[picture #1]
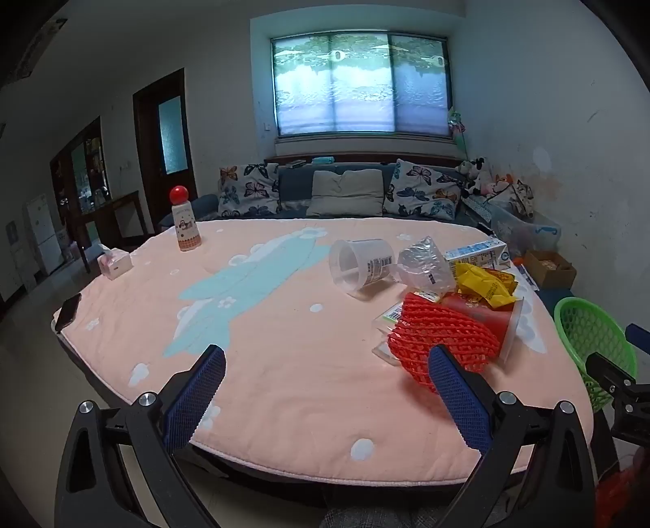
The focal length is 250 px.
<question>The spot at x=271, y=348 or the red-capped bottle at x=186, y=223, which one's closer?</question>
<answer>spot at x=271, y=348</answer>
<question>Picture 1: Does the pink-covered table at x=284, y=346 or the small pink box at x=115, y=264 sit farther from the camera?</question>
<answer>small pink box</answer>
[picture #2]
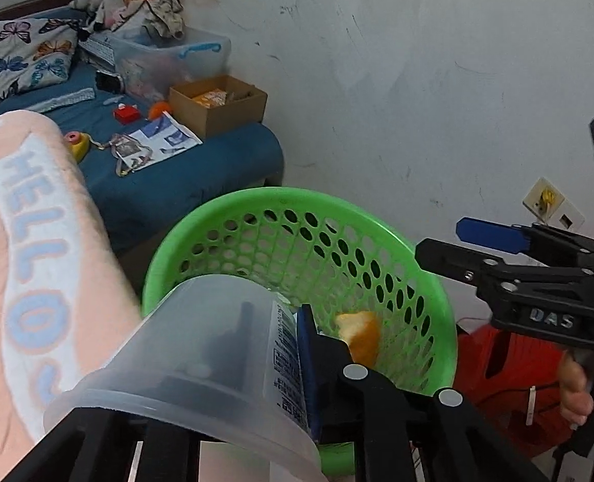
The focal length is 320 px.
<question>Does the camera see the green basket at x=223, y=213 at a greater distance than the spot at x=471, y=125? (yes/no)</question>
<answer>No</answer>
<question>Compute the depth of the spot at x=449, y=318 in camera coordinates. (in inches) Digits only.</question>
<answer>10.5</answer>
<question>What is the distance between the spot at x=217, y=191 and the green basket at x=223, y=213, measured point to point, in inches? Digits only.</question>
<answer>22.9</answer>
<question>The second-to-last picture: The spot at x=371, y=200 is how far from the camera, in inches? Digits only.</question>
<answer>74.2</answer>
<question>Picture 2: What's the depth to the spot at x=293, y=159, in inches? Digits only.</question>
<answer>41.3</answer>
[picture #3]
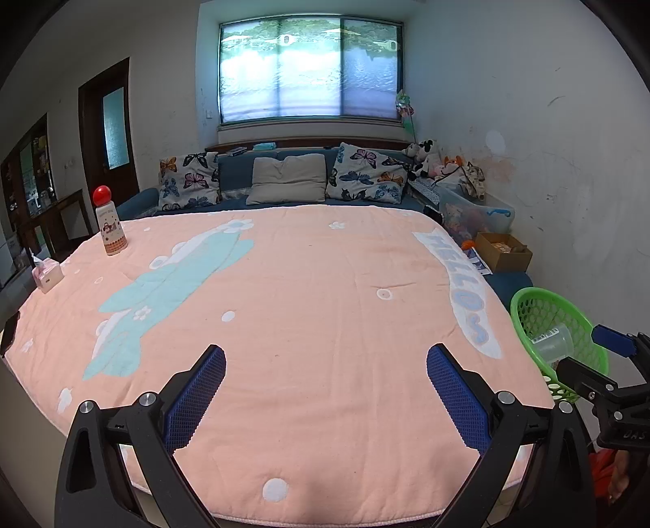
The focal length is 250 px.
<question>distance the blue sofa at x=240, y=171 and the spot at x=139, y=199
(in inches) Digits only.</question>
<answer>35.3</answer>
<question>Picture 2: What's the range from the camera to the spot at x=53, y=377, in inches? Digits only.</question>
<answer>5.7</answer>
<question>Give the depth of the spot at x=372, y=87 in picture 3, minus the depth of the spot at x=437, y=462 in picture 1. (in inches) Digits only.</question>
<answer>77.4</answer>
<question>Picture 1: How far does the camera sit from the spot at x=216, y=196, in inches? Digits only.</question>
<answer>84.4</answer>
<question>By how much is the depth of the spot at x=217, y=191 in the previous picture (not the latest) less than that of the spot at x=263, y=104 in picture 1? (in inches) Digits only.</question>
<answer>48.3</answer>
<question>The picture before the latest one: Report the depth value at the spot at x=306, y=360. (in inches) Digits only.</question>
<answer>3.7</answer>
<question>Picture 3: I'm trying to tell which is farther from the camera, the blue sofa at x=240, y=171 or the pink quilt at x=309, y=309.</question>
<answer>blue sofa</answer>
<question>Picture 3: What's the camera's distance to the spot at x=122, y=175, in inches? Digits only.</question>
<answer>77.0</answer>
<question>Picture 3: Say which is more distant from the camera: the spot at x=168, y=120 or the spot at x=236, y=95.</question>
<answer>spot at x=236, y=95</answer>
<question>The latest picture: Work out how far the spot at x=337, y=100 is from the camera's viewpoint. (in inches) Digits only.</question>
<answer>87.8</answer>
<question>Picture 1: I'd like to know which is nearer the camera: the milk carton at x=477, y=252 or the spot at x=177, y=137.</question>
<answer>milk carton at x=477, y=252</answer>
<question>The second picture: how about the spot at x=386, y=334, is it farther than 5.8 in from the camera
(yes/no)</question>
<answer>Yes</answer>
